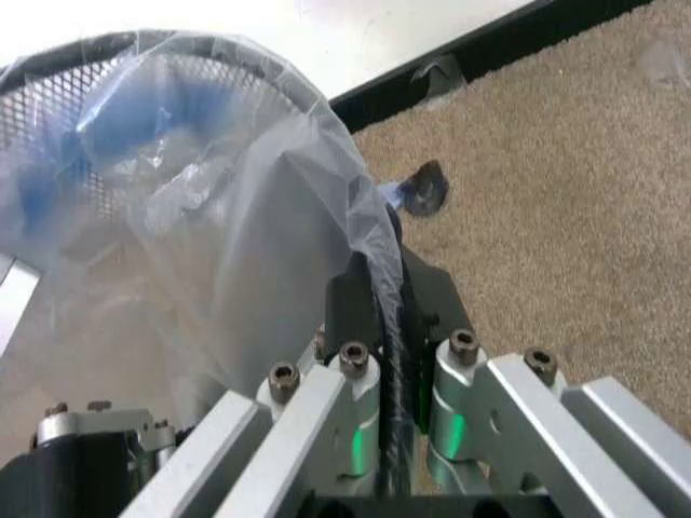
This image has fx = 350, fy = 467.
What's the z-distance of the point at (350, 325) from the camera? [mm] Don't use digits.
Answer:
ninety-eight millimetres
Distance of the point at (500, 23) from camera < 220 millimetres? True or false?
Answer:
false
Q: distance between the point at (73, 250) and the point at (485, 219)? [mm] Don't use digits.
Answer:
three hundred sixty-three millimetres
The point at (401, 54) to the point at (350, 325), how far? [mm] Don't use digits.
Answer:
four hundred thirteen millimetres
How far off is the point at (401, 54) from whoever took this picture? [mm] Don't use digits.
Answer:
four hundred forty-four millimetres
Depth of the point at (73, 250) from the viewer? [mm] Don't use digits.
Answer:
one hundred seventy-four millimetres
